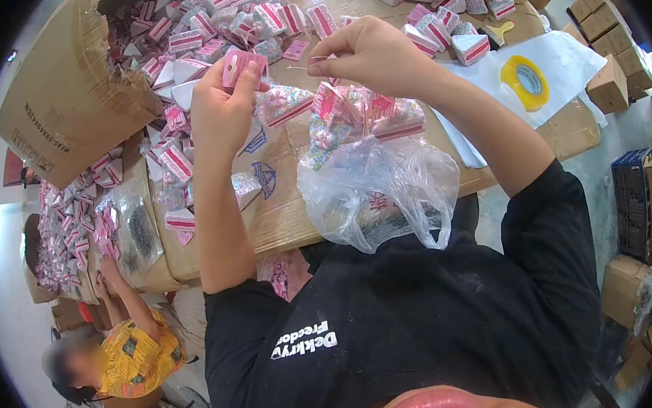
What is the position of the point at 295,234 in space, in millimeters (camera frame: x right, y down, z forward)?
(-65, 65, 492)

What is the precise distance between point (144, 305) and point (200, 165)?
0.725 metres

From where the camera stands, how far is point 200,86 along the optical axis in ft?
0.665

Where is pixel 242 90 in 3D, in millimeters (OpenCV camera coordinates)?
(-88, -120, 216)

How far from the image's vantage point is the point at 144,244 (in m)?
0.576

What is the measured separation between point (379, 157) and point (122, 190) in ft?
2.891

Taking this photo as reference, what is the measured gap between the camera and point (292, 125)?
0.481 m

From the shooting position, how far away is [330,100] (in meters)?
0.294

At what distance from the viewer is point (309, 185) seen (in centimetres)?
38.3

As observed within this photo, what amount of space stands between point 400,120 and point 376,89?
150 mm

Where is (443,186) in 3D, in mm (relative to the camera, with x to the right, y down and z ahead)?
(213, -34, 386)

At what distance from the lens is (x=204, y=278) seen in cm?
31.4

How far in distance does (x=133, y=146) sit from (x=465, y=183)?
3.280 feet

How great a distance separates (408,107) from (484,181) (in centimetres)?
25.9

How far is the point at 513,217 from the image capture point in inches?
10.21

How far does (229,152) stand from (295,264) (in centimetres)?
75.7

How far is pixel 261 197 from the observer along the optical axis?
502 millimetres

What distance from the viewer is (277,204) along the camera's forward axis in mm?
496

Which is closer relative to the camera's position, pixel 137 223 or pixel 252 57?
pixel 252 57
